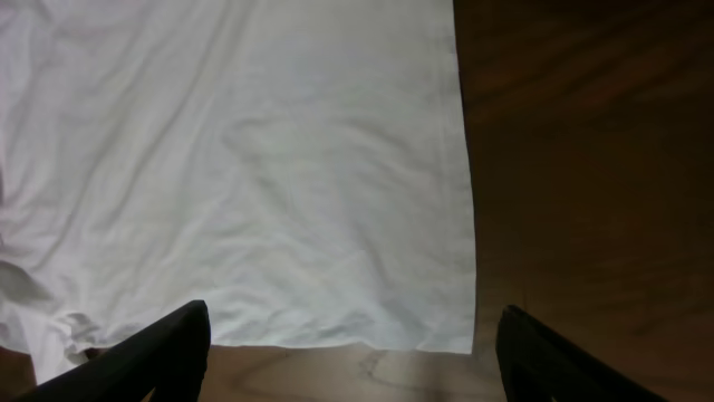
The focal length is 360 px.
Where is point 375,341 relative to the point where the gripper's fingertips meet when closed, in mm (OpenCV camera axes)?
(20, 95, 236)

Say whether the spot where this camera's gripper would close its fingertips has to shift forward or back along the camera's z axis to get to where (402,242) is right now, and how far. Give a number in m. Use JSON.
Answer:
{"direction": "forward", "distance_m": 0.216}

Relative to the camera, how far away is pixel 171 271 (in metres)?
0.37

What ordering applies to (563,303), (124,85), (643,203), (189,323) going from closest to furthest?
(189,323), (643,203), (563,303), (124,85)

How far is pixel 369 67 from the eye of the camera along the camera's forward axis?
29.4 cm

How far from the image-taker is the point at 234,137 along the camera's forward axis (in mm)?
330

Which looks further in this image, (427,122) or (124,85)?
(124,85)

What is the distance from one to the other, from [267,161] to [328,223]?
7.9 cm

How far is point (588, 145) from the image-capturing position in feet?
0.88

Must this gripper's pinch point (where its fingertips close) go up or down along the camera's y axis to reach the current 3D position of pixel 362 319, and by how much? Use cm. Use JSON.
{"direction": "down", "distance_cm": 7.5}

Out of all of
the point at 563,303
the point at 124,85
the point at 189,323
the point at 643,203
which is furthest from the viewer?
the point at 124,85

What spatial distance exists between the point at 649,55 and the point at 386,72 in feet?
0.61

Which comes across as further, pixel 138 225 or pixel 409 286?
pixel 138 225

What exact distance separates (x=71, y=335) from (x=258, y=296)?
0.25m

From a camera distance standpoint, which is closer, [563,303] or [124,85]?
[563,303]

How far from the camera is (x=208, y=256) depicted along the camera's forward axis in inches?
14.01

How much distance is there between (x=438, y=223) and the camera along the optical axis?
301 mm

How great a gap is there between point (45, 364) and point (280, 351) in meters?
0.31

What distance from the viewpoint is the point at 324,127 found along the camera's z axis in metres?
0.31

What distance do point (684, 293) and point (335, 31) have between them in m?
0.34

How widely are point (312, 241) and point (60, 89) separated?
30.4 cm

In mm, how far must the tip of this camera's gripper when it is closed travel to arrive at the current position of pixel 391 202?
218

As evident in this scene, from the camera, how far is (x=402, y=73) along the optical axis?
0.29 meters

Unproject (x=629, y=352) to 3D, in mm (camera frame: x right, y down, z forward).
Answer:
(218, 121, 283)

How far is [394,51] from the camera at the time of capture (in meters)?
0.29

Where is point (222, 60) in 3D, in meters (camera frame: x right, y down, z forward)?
(-0.117, -0.124, 0.321)

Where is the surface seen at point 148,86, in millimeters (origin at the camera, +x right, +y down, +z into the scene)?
(-195, -107, 342)
